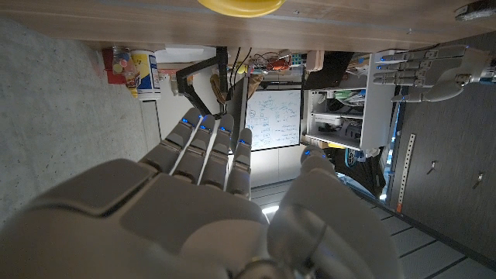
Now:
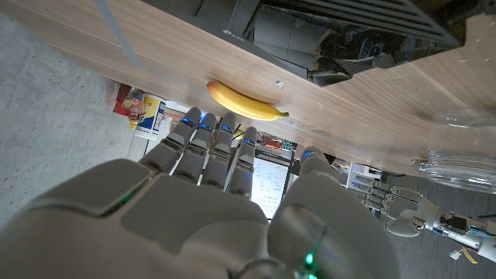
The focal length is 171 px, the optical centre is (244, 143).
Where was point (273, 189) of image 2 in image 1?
[290, 117]
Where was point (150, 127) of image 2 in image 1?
[150, 87]
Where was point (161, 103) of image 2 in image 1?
[150, 57]
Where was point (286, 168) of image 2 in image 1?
[299, 91]
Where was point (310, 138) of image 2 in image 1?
[322, 31]
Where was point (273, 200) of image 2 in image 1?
[292, 127]
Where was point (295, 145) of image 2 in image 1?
[305, 56]
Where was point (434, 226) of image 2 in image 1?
[482, 76]
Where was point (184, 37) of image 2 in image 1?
out of view
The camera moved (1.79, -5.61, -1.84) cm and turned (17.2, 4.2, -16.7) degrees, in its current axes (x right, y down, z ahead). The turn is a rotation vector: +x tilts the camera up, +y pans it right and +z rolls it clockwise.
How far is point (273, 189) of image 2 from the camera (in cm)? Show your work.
Same point in image 1: (290, 117)
Lens distortion: small
With the camera's turn undone = (290, 117) rotated by (-17.2, -4.2, 16.7) degrees = (275, 181)
Disparity in y = 181 - 189 = -8 px, too small to triangulate
Depth ~ 256.7 cm
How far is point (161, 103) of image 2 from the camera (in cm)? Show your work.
Same point in image 1: (150, 57)
Lens distortion: small, but non-square pixels can throw off triangulation
Depth ~ 90.4 cm
